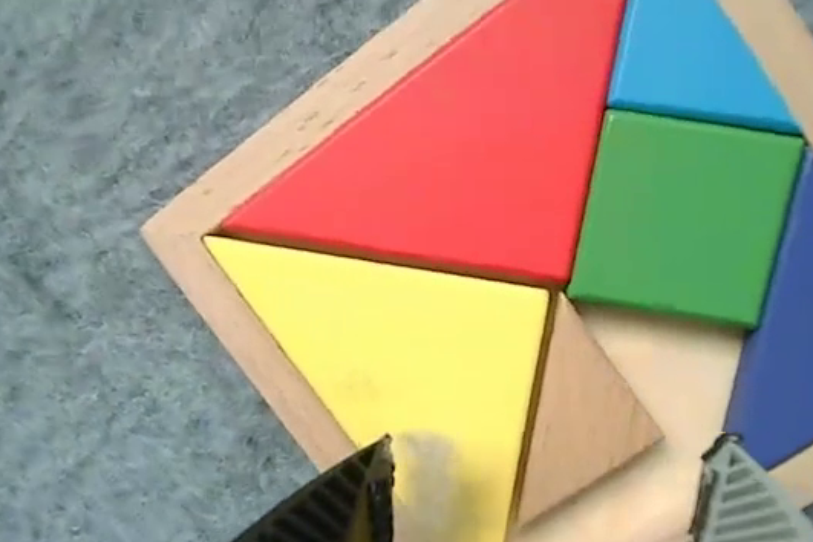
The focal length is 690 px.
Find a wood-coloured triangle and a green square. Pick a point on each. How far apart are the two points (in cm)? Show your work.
Wood-coloured triangle: pixel (593, 426), depth ~ 13.6 cm
Green square: pixel (688, 198), depth ~ 12.8 cm
Gap across the image ~ 4.6 cm
Depth gap = 13.6 - 12.8 = 0.8 cm
Total distance = sqrt(gap across the image**2 + depth gap**2) = sqrt(4.6**2 + 0.8**2) = 4.7 cm
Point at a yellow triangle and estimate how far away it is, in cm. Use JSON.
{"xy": [417, 354], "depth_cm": 13.8}
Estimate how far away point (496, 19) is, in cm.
12.7
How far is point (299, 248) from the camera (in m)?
0.14
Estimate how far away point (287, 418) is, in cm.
14.5
